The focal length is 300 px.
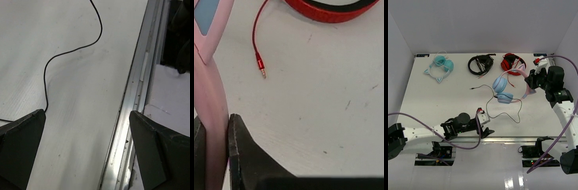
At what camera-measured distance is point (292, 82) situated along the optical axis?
0.412 metres

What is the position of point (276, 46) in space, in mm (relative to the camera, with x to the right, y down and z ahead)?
(-18, -67, 422)

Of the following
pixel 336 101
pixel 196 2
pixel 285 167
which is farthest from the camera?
pixel 336 101

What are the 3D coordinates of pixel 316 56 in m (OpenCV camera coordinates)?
(0.035, -0.052, 0.426)

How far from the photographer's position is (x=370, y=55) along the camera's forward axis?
43.8 cm

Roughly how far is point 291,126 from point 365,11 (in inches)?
7.23

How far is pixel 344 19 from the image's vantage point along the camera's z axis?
431mm

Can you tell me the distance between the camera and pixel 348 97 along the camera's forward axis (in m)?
0.419

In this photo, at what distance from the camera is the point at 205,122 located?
0.393ft

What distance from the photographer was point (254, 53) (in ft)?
1.360

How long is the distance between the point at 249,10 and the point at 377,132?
23.7cm

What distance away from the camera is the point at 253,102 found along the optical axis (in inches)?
15.67

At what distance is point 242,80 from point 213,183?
283mm

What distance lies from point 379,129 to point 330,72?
95mm

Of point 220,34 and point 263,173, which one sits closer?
point 263,173

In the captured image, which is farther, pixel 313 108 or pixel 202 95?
pixel 313 108

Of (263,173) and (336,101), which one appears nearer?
(263,173)

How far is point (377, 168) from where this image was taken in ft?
1.318

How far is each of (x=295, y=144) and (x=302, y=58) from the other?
0.116m

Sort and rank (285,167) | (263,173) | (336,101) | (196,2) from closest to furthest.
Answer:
(263,173), (196,2), (285,167), (336,101)

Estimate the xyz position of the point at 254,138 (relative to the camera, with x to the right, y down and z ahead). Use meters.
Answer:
(-0.045, 0.055, 0.387)

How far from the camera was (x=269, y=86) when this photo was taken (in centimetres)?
40.6
